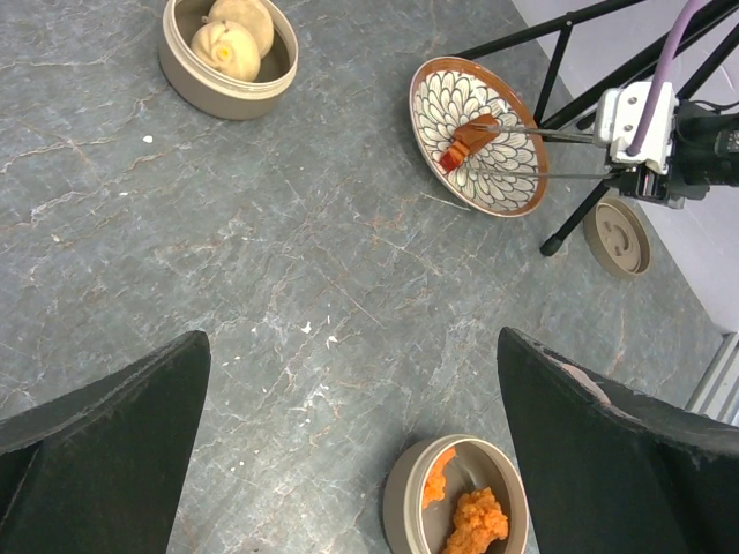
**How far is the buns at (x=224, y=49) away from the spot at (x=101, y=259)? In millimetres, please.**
Roughly 199 mm.

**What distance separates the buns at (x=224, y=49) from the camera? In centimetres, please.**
Its depth is about 41 cm.

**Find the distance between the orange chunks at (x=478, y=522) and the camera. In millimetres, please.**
About 407 mm.

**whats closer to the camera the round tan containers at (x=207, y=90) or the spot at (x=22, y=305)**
The spot at (x=22, y=305) is closest.

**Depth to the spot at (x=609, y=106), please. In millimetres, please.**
I'd say 379 mm.

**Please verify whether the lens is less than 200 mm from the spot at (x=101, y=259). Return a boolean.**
false

